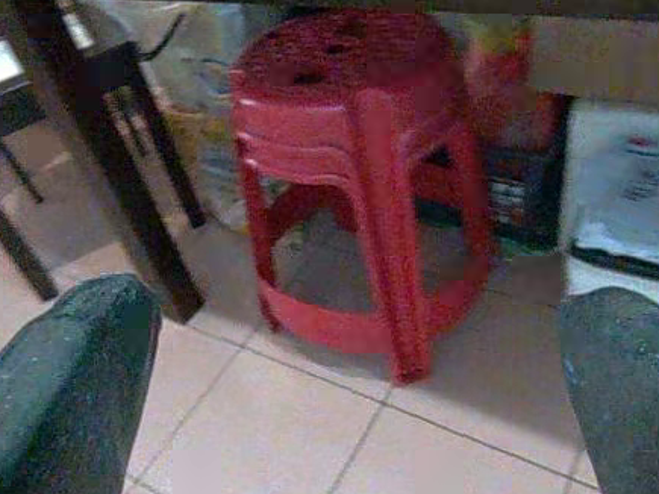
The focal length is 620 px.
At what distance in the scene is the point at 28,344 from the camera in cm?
7.2

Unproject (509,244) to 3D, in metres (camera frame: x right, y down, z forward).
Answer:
(0.324, -0.003, 1.119)

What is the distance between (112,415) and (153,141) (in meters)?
1.184

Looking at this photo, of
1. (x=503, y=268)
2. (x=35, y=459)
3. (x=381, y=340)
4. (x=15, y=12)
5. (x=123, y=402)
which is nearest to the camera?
(x=35, y=459)

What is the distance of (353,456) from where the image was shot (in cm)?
88.8

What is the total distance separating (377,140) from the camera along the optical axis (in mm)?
721

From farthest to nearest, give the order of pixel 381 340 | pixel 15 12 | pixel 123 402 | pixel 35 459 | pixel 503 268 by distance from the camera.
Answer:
pixel 503 268 > pixel 381 340 > pixel 15 12 > pixel 123 402 > pixel 35 459

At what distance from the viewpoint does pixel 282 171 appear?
0.782m

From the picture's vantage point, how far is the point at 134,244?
101.8cm

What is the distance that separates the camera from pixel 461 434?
2.890 ft

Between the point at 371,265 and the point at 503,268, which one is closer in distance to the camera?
the point at 371,265

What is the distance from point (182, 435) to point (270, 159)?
47.9 cm

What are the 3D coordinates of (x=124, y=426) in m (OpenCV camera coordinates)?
(-0.028, 0.024, 0.082)

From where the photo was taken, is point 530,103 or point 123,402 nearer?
point 123,402

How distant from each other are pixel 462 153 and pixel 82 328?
0.877m

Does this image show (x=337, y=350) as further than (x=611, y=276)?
Yes

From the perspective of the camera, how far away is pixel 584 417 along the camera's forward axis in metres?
0.093

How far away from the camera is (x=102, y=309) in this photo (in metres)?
0.081

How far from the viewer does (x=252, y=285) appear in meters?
1.182

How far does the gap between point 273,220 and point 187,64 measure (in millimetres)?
441

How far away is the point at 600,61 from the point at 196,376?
0.796 m

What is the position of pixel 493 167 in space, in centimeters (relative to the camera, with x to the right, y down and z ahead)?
(28.0, -13.5, 107.2)

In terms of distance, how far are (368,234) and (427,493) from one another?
1.193 ft
